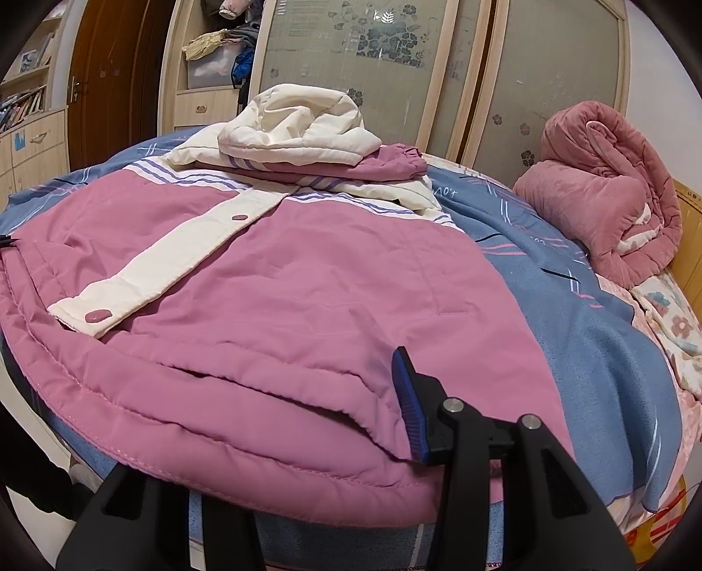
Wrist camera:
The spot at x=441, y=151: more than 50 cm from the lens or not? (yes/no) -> Yes.
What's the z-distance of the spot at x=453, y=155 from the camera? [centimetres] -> 104.2 cm.
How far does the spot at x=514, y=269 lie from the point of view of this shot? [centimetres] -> 26.5 cm.
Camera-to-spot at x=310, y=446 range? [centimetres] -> 8.2 cm.
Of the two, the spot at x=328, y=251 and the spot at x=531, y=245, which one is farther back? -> The spot at x=531, y=245.
